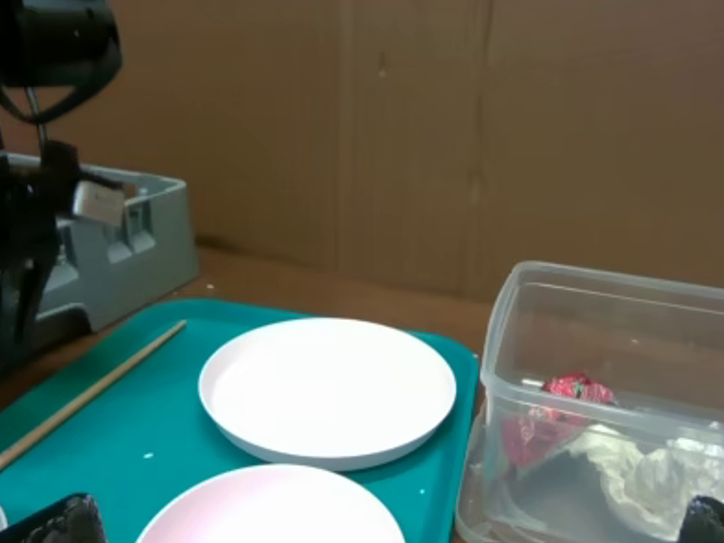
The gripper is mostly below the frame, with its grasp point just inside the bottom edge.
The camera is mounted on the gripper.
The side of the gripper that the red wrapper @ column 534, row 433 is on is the right.
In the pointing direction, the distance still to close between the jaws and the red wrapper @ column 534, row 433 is 18cm.
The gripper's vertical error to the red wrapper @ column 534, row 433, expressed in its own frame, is 11cm down.
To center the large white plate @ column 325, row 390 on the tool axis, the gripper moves 5cm to the left and 17cm down.
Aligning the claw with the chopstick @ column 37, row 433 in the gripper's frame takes 23cm to the left and 17cm down.
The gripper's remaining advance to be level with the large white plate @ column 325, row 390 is 31cm.
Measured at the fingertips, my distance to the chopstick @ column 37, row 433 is 38cm.
